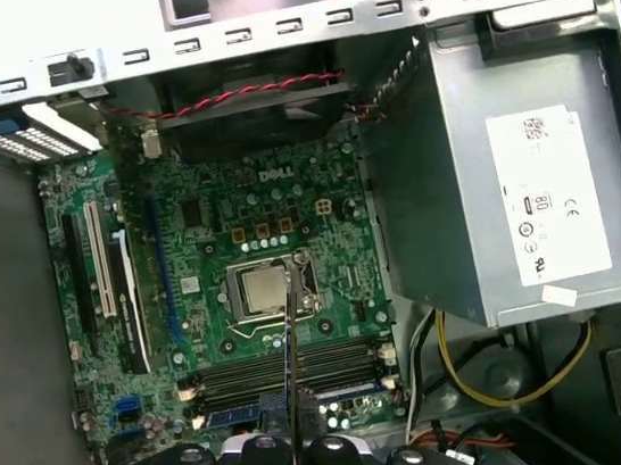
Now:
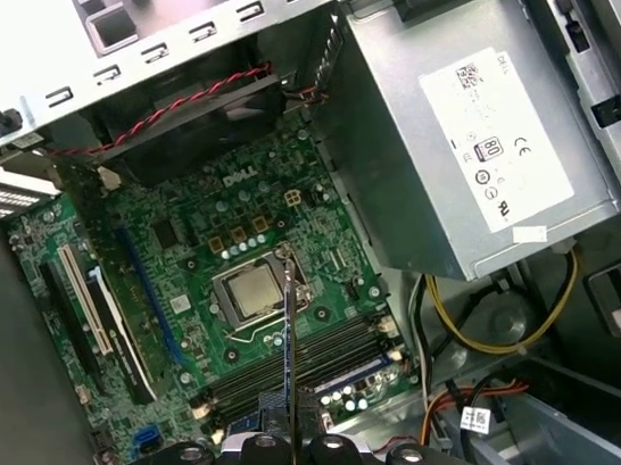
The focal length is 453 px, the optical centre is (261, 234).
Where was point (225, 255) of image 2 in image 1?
[245, 247]
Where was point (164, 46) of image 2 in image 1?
[248, 31]
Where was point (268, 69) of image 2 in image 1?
[340, 77]
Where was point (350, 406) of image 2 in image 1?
[333, 423]
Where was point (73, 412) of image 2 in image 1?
[62, 366]
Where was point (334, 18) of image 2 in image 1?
[415, 42]
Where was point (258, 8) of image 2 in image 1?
[348, 15]
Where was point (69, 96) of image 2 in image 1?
[146, 58]
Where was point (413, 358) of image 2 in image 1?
[404, 390]
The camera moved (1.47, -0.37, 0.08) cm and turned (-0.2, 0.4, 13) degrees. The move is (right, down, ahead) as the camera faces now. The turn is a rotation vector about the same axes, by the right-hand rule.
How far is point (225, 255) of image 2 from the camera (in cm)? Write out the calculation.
In image 1: (245, 247)
Lens distortion: small
Without the rotation = (245, 247) rotated by (0.2, -0.4, -13) degrees = (245, 249)
Disparity in x = 245 - 225 = 20 px
Pixels from centre = 245 - 261 = -16 px
Depth = (focal length * move right - pixels from centre * move ahead) / disparity = (453 * 1.47 - (-16) * 0.08) / 20 = (665.91 - (-1.28)) / 20 = 667.19 / 20 = 33.4 cm
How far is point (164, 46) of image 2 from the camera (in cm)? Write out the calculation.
In image 1: (248, 31)
Lens distortion: small
Without the rotation = (248, 31) rotated by (0.2, -0.4, -13) degrees = (199, 38)
Disparity in x = 199 - 164 = 35 px
Pixels from centre = 199 - 261 = -62 px
Depth = (focal length * move right - pixels from centre * move ahead) / disparity = (453 * 1.47 - (-62) * 0.08) / 35 = (665.91 - (-4.96)) / 35 = 670.87 / 35 = 19.2 cm
